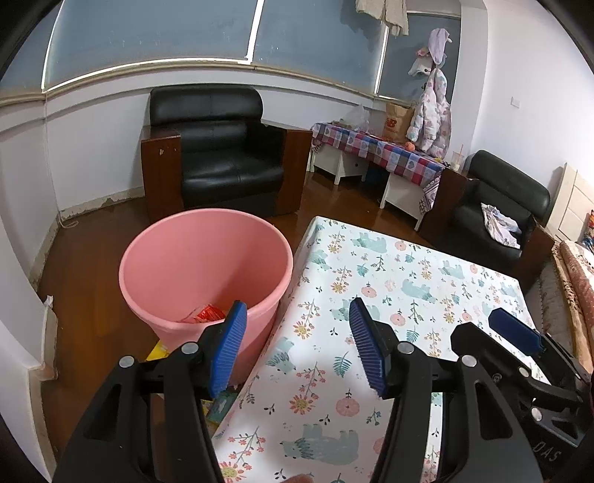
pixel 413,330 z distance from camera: 10.1 inches
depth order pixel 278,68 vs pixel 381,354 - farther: pixel 278,68
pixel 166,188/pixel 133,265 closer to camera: pixel 133,265
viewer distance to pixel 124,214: 46.9 inches
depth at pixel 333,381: 7.6 inches
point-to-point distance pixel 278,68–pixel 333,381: 77.2 inches
